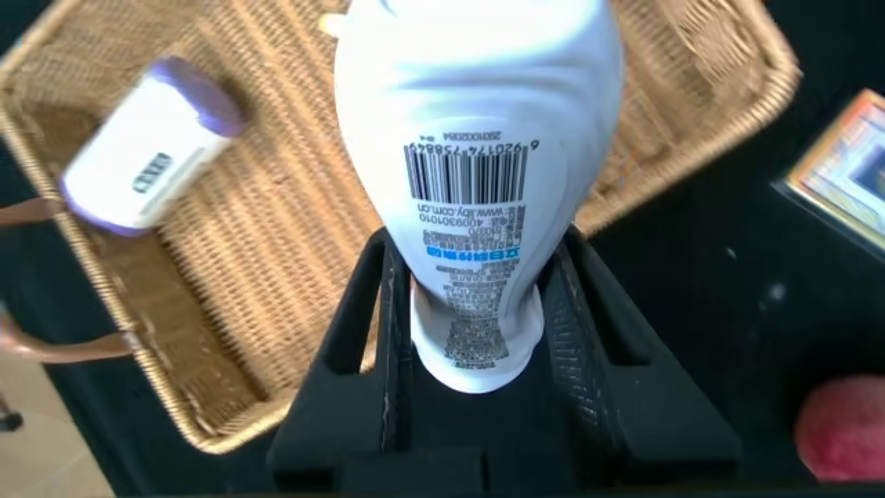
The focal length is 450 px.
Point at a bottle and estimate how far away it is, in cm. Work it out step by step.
Position in the image: (176, 122)
Edge pixels: (85, 218), (211, 82)
Apparent span = √((211 - 85)² + (218 - 82)²) = 185 px
Physical span ≈ 12.4 cm
Depth = focal length · physical span / apparent span = 450 · 12.4 / 185 = 30.2 cm
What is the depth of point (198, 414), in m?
0.296
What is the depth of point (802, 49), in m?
0.259
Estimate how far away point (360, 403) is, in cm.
7.3
